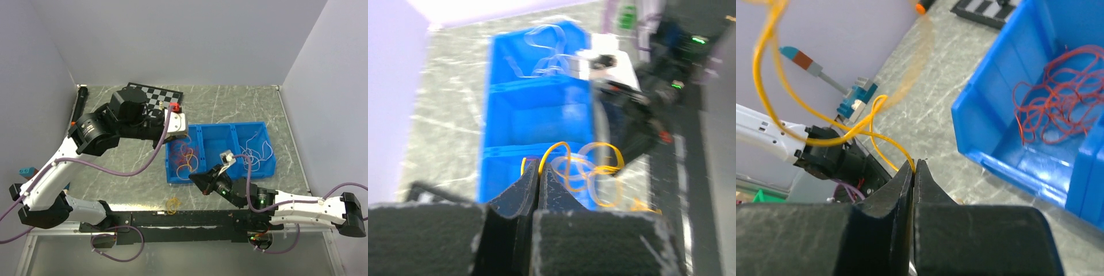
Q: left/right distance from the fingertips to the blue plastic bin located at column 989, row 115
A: Right: 9.1 centimeters.
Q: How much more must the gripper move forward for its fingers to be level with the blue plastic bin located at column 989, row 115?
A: 13.5 centimeters.
